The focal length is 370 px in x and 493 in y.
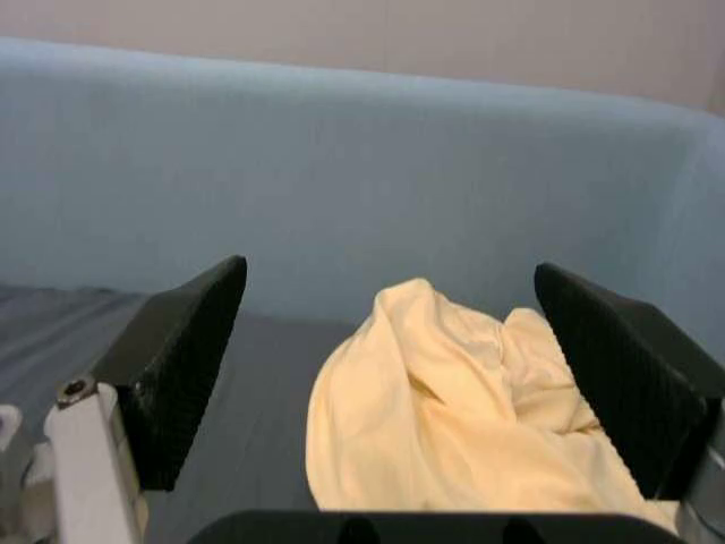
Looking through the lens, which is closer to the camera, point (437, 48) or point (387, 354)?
point (387, 354)

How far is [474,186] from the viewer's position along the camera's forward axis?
709 mm

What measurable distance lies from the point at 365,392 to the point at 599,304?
37.5cm

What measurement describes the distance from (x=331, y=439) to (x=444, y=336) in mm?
200

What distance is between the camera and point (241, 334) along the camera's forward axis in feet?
2.152

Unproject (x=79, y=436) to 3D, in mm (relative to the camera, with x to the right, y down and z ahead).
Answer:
(-50, 22, 65)

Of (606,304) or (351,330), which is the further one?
(351,330)

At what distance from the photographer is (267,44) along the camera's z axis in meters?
0.796

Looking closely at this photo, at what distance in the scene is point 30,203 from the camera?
75.7cm

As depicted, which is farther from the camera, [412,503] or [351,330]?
[351,330]

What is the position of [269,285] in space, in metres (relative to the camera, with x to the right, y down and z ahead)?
(-0.187, 0.019, 0.773)

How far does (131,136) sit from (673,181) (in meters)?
1.042

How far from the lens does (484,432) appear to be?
1.386ft

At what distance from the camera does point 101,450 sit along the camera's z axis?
63 millimetres

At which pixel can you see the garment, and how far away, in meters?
[453, 421], 0.443 meters

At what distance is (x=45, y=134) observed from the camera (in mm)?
722

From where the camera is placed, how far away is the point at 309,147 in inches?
27.87

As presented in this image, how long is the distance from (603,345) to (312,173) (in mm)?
660
